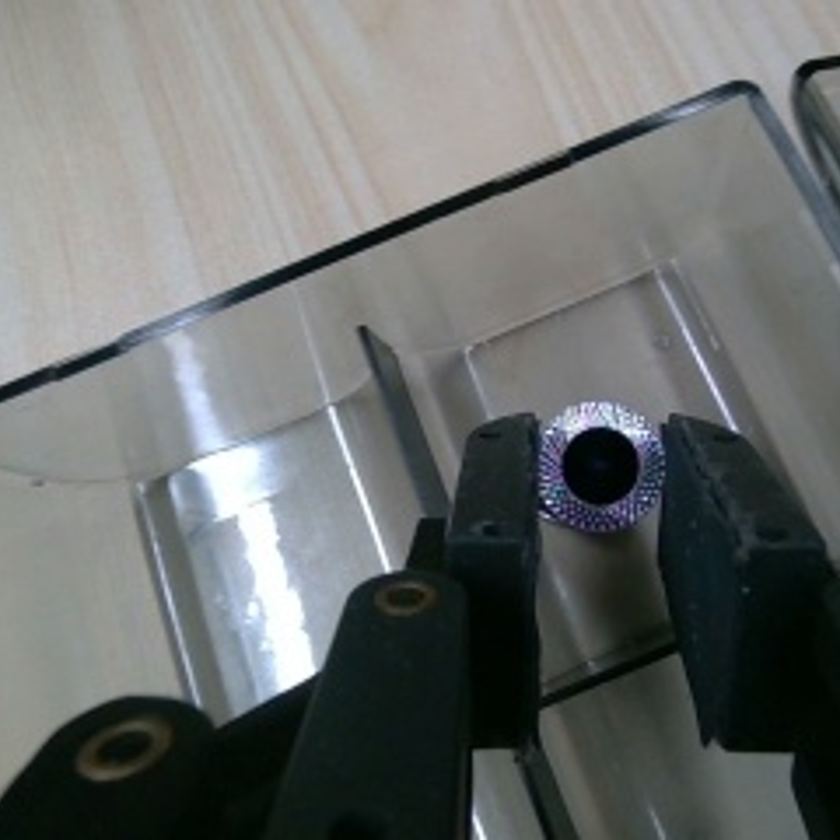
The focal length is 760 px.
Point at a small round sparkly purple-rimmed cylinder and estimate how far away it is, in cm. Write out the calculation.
Location: (600, 439)
Edges: (602, 404), (602, 530)
Span in pixels = 530 - 404 = 126 px
Real span: about 1.7 cm
Depth = focal length * real span / span in pixels = 760 * 1.7 / 126 = 10.3 cm
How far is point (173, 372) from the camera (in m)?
0.11
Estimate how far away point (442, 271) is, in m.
0.11
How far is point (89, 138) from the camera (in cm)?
16.0
